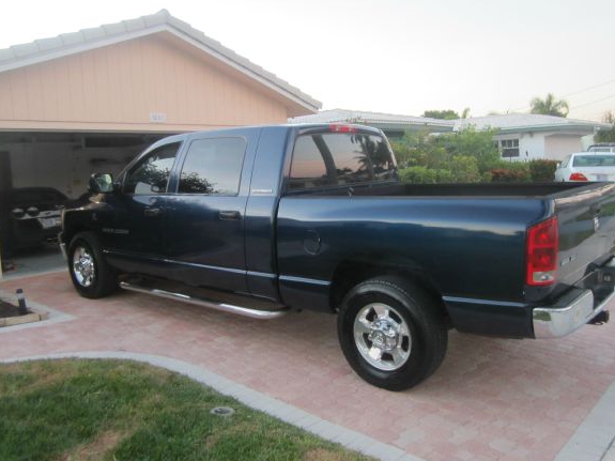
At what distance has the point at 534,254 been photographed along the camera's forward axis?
3318 millimetres

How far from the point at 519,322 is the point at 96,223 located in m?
5.05

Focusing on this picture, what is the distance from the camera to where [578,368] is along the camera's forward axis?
14.8 feet

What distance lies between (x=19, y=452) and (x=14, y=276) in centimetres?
636

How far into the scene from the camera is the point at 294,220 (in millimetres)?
4495

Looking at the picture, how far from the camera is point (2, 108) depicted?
7966 mm

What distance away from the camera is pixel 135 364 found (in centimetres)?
468

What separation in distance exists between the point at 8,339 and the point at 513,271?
4907 mm

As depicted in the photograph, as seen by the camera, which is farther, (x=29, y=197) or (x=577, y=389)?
(x=29, y=197)

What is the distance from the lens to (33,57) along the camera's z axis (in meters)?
7.82

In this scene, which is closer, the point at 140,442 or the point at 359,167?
the point at 140,442

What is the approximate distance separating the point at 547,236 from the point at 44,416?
3.50 metres

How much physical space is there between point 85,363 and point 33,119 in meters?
5.03

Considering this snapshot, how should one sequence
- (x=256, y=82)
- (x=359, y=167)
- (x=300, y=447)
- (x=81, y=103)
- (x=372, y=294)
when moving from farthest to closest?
(x=256, y=82) > (x=81, y=103) > (x=359, y=167) > (x=372, y=294) > (x=300, y=447)

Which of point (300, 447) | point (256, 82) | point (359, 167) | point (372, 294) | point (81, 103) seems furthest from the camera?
point (256, 82)

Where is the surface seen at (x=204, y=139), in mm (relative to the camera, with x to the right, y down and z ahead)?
(-1044, -926, 5554)

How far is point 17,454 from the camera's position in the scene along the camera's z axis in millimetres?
3319

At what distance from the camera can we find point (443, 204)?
12.1 ft

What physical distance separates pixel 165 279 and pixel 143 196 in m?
0.94

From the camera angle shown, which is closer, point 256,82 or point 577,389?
point 577,389

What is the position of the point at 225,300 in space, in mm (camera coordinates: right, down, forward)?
(-818, 690, 5454)

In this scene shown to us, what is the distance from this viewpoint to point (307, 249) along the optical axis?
444 centimetres

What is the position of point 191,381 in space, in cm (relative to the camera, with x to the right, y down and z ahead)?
(-91, 118, 433)
